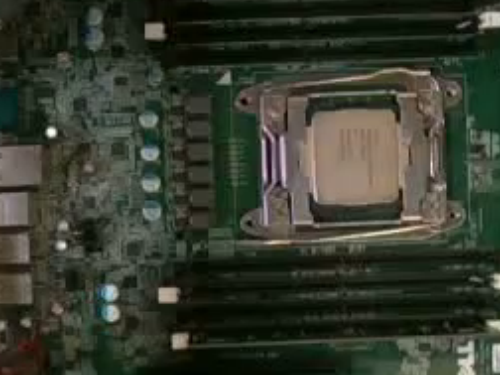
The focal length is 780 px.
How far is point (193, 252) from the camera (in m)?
0.357
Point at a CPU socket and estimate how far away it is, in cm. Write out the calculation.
Position in the image: (354, 143)
Edge pixels: (262, 158), (443, 152)
Size in pixels = sqrt((443 - 262)**2 + (158 - 152)**2) = 181 px
Real size ~ 8.1 cm
Depth = focal length * real size / size in pixels = 780 * 8.1 / 181 = 34.9 cm
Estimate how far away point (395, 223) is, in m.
0.351
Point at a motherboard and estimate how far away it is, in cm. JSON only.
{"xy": [332, 209], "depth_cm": 35.1}
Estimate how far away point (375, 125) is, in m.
0.348
